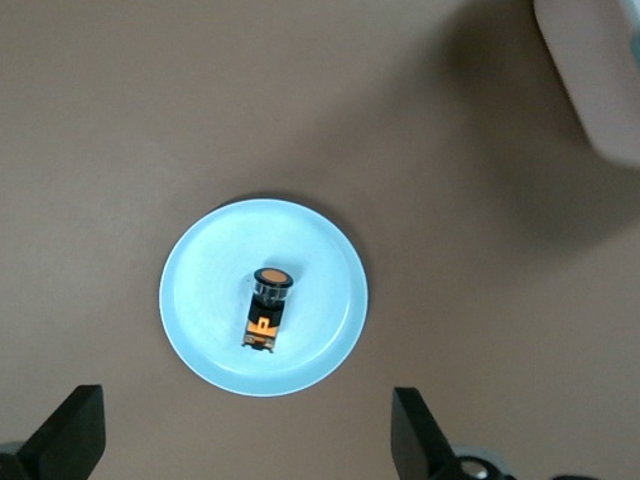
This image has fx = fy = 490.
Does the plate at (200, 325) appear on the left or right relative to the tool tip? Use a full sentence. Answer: The plate at (200, 325) lies to the gripper's left.
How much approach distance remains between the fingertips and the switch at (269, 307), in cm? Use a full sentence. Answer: Looking down the gripper's axis, the fingertips are behind the switch at (269, 307) by 25.7 cm.
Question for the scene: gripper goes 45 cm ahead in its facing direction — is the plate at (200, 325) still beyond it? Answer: no
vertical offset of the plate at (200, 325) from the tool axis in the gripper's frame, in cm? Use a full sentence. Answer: The up/down move of the end effector in its own frame that lines it up with the plate at (200, 325) is 5.2 cm down.
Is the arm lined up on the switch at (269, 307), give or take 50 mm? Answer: yes
